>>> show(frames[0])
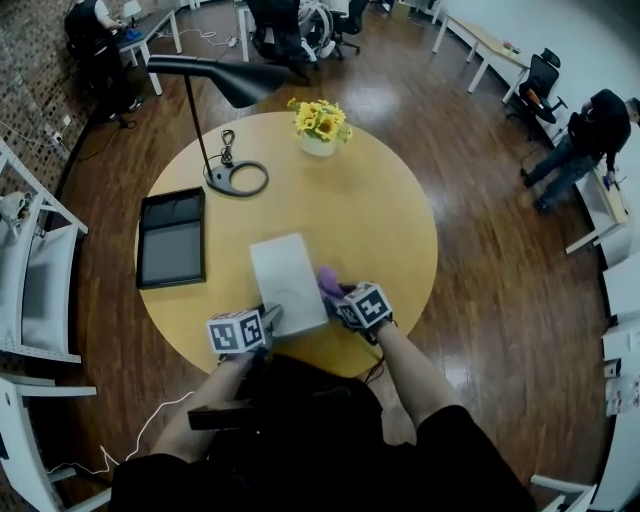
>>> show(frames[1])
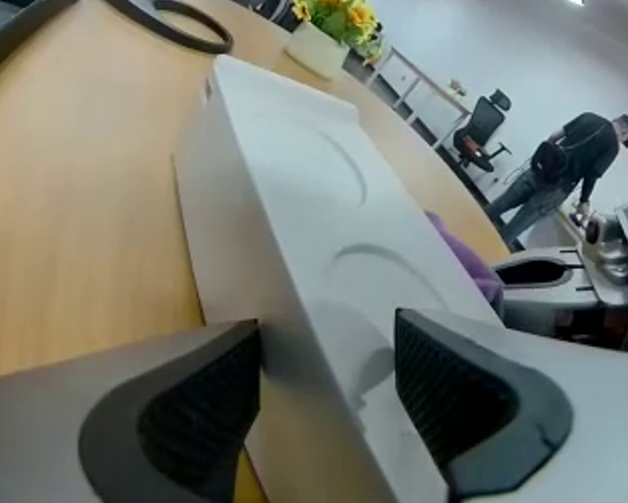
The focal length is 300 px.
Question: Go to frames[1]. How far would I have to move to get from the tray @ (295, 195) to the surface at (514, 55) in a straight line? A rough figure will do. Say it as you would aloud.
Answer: Four hundred forty-six centimetres.

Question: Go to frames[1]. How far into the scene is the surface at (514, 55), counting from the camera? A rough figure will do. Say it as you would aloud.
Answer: Two hundred eighty-six centimetres.

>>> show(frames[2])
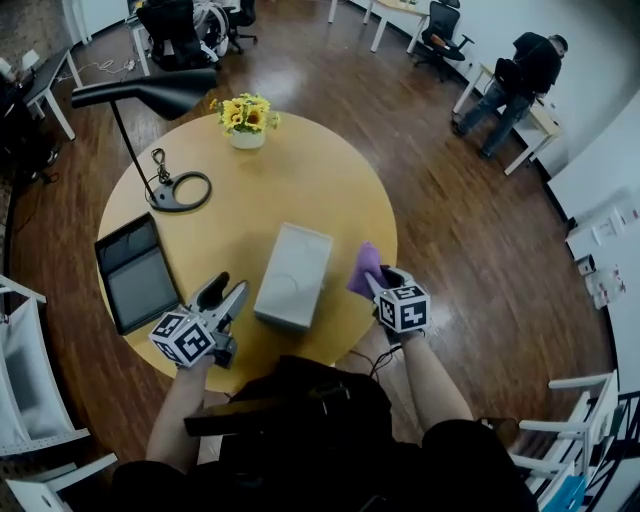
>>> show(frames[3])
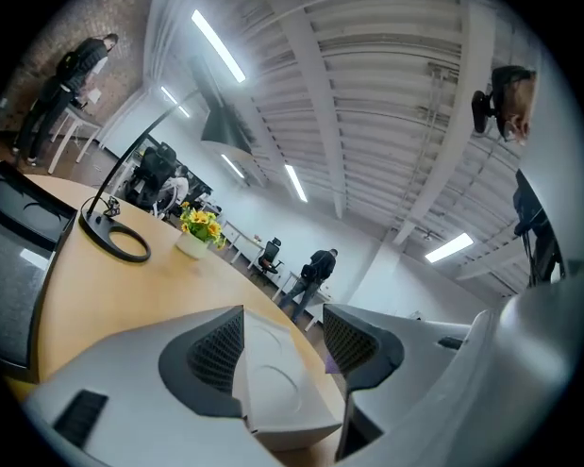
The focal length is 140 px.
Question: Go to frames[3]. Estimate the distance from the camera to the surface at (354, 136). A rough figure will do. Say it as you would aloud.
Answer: One hundred ninety-two centimetres.

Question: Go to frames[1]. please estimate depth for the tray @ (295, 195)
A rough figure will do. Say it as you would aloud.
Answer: Thirteen centimetres.

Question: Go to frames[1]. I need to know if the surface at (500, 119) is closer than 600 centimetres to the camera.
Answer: Yep.

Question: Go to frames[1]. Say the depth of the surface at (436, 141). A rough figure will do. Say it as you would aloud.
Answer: Three hundred seventy-five centimetres.

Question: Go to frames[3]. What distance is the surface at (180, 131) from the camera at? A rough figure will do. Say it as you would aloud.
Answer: Three hundred twenty-three centimetres.

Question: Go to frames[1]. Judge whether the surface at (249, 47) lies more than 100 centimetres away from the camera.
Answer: Nope.

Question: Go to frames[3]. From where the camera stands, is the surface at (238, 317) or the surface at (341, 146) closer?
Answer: The surface at (238, 317).

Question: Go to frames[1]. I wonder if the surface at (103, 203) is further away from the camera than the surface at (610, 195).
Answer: Nope.

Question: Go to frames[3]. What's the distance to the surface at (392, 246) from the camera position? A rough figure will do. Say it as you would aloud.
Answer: Three hundred nineteen centimetres.

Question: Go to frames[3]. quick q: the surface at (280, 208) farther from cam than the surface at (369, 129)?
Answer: Yep.

